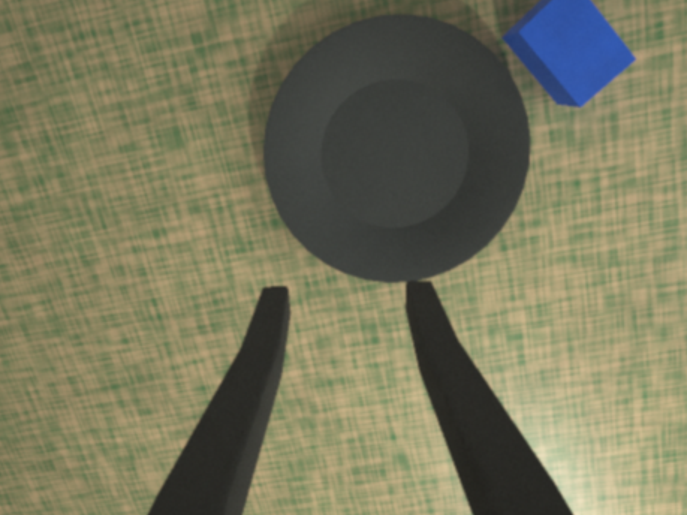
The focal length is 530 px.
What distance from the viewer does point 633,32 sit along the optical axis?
15.42 inches

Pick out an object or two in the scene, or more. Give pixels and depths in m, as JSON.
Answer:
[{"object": "plate", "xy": [397, 148], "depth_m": 0.424}, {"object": "block", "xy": [569, 47], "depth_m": 0.352}]

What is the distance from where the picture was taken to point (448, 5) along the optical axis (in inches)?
15.45

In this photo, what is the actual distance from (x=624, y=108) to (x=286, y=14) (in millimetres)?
270

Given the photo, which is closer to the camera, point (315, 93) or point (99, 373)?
point (315, 93)

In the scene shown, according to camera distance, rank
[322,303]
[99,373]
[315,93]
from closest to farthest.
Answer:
[315,93]
[322,303]
[99,373]

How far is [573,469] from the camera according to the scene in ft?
1.693

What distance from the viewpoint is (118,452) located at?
540mm

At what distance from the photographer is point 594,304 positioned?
461 mm

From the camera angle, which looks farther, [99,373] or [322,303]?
[99,373]

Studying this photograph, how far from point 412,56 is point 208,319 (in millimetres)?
287

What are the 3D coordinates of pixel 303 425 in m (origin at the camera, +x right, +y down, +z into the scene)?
(-0.040, 0.165, 0.517)

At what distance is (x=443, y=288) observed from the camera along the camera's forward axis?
0.464m

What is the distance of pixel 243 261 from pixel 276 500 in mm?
263

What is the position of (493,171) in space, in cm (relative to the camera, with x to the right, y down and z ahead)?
(11.8, -6.8, 41.8)

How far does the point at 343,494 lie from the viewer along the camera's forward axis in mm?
541

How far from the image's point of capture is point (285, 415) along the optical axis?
514mm

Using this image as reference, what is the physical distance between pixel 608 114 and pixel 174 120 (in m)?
0.344
